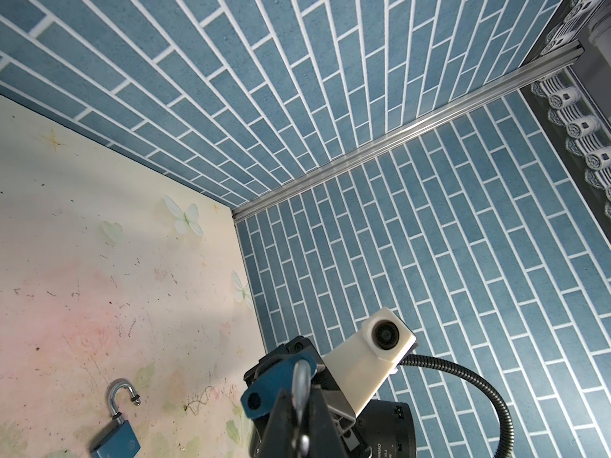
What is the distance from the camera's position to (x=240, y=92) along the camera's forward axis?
1.507 ft

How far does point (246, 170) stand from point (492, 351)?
28.66 inches

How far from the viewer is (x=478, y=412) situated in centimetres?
58.3

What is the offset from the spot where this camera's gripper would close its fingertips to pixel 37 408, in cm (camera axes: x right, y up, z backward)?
(-27.5, -11.5, -15.4)

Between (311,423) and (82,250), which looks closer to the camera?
(311,423)

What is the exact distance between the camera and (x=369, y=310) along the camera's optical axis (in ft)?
2.283

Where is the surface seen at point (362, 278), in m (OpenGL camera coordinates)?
(0.159, -0.133, -0.717)

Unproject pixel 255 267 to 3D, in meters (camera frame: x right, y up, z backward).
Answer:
(-0.166, -0.121, -0.828)

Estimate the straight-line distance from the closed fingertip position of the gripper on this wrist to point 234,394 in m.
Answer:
0.528

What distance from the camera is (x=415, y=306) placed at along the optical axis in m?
0.664

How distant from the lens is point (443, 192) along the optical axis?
69.5cm

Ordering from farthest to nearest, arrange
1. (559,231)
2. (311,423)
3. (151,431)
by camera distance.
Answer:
(559,231)
(151,431)
(311,423)

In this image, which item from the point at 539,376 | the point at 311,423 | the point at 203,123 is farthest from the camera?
the point at 539,376

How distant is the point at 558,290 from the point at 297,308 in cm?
62.6

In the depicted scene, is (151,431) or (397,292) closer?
(151,431)

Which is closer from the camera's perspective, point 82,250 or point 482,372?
point 82,250

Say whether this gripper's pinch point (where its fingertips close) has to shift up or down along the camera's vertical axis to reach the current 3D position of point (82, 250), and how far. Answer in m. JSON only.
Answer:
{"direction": "up", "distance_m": 0.030}

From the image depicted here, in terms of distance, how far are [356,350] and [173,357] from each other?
37.0cm

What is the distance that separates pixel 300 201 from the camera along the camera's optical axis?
2.687 ft

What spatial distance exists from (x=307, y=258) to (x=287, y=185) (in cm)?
22.4

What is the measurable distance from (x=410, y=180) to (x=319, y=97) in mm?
347

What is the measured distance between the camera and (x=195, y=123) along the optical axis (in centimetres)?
48.6

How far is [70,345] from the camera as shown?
29.1cm

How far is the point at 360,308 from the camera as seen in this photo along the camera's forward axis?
27.77 inches

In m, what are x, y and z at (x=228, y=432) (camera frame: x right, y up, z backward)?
(-0.149, -0.367, -0.465)

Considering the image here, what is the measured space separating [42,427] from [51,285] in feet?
0.472

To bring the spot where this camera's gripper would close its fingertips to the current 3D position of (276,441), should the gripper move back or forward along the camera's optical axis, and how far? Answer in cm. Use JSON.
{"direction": "back", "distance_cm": 2.6}
